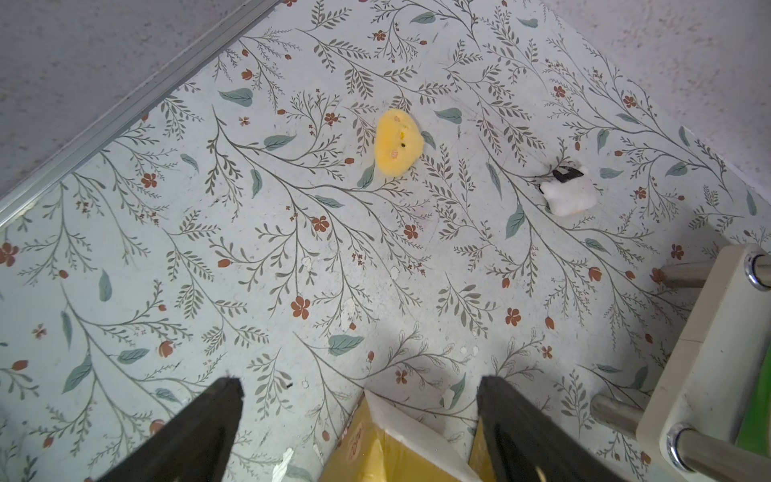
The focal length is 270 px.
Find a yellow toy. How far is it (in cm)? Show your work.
Pixel: (400, 141)
Edges: (376, 163), (414, 121)
Size in pixels = √((414 − 376)² + (163 − 121)²) = 57 px
Real size ≈ 5.3 cm
Distance = focal length × real size ÷ size in pixels = 270 × 5.3 ÷ 57 = 25.1 cm
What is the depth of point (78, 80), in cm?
26.3
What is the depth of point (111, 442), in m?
0.211
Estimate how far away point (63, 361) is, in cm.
21.8
